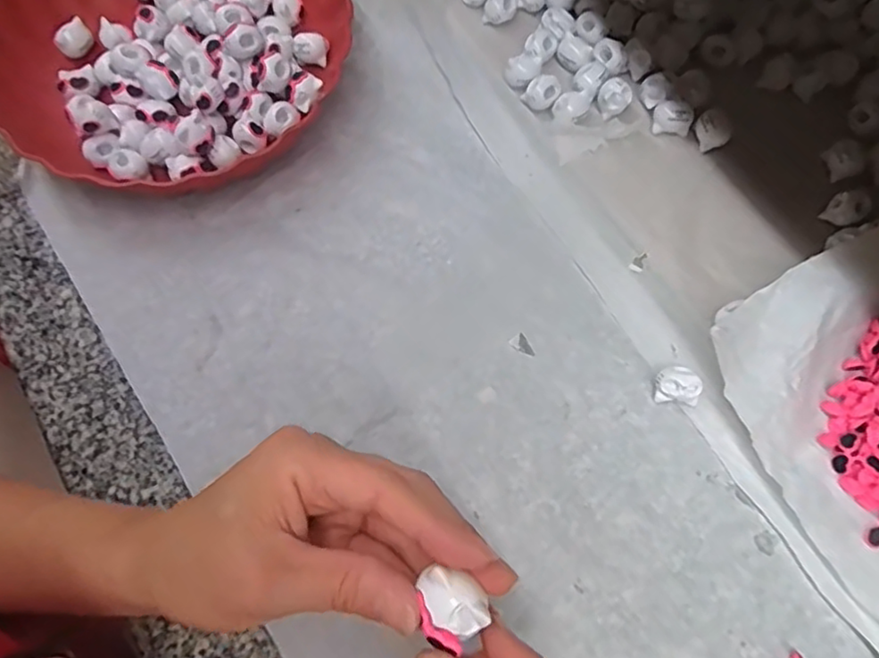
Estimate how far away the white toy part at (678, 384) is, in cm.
35.6
